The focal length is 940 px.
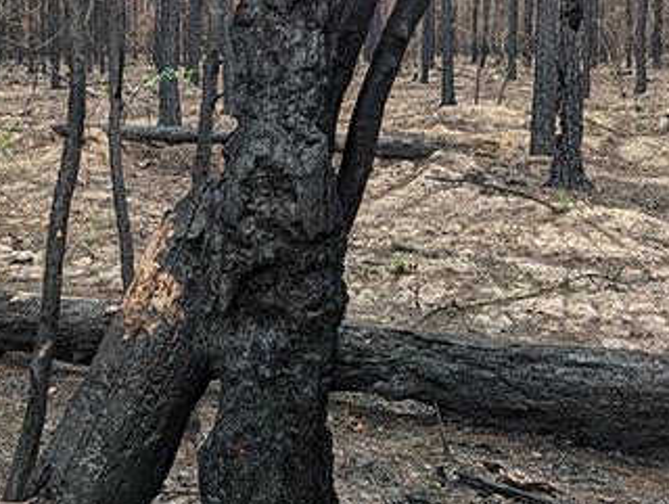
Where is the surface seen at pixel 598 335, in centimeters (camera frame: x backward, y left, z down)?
(-609, -158, 48)

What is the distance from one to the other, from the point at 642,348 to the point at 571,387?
5.16 ft

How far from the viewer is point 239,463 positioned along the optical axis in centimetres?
239

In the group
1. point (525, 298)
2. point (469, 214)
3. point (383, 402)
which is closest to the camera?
point (383, 402)

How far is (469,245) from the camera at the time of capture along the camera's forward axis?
27.5 feet

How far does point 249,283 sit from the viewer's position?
2325mm

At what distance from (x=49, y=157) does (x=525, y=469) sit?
7942 millimetres

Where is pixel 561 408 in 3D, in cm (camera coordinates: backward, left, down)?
(-450, -99, 68)

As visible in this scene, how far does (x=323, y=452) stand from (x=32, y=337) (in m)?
3.21

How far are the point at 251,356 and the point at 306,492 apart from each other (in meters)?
0.37

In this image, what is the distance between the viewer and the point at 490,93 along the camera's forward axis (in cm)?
2076

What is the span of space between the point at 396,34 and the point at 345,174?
1.28 ft

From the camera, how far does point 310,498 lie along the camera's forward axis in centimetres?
246

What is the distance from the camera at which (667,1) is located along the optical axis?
37.1m

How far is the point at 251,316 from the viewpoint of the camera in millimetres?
2338

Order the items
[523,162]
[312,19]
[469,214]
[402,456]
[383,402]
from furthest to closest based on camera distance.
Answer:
[523,162]
[469,214]
[383,402]
[402,456]
[312,19]

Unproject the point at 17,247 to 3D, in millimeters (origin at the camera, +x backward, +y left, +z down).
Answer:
(-7624, 2631, -23)

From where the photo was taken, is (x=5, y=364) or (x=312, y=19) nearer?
(x=312, y=19)

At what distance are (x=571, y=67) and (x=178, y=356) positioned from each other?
8157 millimetres

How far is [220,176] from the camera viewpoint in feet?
8.60

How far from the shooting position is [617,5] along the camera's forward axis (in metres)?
29.3

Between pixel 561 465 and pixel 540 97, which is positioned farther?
pixel 540 97

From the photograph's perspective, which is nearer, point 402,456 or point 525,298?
point 402,456
